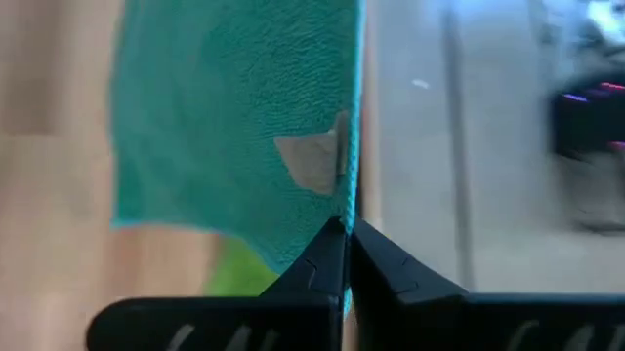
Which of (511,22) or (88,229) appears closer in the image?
(88,229)

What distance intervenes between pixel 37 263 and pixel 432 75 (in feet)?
6.525

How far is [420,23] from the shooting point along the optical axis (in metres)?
1.897

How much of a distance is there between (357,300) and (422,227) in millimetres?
1757

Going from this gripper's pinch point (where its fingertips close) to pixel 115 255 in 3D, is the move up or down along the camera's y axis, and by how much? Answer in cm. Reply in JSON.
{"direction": "down", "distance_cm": 5.7}

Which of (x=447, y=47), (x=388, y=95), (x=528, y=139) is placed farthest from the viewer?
(x=528, y=139)

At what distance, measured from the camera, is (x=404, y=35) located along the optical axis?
71.69 inches

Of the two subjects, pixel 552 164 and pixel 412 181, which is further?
pixel 552 164

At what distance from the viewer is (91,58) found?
30.8 centimetres

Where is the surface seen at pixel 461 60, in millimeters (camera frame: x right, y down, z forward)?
(933, -751, 2048)

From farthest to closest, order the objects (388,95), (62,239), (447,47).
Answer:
(447,47)
(388,95)
(62,239)

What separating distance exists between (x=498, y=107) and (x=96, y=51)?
2426 millimetres

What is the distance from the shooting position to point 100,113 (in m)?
0.307

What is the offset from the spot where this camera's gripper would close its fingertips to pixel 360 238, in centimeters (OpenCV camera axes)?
(0.1, -0.2, -2.2)

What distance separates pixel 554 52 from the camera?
8.835 ft

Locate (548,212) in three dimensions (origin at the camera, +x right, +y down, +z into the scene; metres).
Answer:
(1.716, 0.263, 2.342)

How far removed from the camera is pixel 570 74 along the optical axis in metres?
2.559

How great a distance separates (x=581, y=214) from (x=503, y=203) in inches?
37.32

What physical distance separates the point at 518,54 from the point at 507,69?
0.225 metres

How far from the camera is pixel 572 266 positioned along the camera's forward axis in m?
2.382

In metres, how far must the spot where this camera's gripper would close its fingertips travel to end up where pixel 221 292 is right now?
0.279

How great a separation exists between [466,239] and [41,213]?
2.001 metres

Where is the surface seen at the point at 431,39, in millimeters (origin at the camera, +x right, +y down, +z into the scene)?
(694, -839, 1930)

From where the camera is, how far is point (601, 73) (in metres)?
2.360

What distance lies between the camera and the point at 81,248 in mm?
287

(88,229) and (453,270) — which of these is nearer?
(88,229)

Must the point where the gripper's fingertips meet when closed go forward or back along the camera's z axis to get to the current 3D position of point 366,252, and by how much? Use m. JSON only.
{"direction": "back", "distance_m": 0.031}
